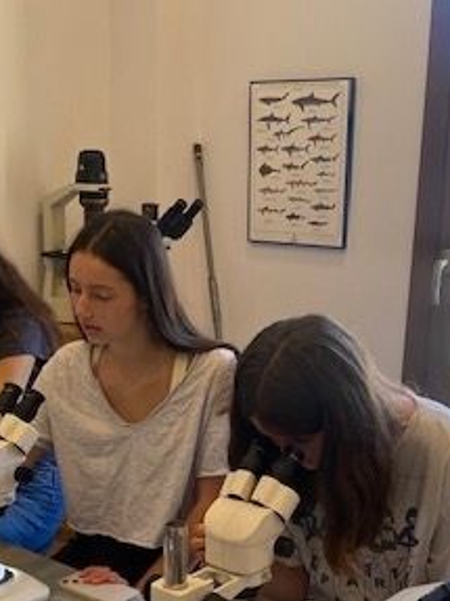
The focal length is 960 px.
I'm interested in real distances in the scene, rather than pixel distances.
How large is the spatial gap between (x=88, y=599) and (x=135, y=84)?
6.50 feet

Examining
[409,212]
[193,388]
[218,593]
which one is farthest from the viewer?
[409,212]

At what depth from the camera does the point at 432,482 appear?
1437mm

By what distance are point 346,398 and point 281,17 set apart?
1.91 m

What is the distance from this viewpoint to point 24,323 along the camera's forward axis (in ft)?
7.17

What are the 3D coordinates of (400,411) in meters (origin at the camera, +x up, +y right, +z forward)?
(-0.17, 0.27, 1.47)

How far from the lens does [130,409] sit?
188 centimetres

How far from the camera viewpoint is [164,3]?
3.13 m

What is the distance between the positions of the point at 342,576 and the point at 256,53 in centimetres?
196

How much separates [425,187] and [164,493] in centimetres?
130

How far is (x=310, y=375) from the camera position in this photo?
53.5 inches

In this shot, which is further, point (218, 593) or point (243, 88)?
point (243, 88)

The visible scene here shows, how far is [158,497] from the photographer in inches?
73.0

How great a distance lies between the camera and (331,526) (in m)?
1.44

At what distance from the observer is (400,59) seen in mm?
2778

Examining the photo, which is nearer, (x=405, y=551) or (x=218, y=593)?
(x=218, y=593)

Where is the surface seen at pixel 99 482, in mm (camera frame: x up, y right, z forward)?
(-369, -255, 1917)

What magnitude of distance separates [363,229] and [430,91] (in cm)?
42

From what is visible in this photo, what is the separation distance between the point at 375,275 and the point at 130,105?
0.98 meters

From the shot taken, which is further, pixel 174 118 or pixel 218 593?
pixel 174 118

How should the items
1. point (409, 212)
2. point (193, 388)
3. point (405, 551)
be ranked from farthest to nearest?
point (409, 212) > point (193, 388) > point (405, 551)

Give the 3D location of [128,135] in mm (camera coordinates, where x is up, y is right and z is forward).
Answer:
(530, -316, 3224)

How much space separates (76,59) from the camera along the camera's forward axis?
10.3 ft
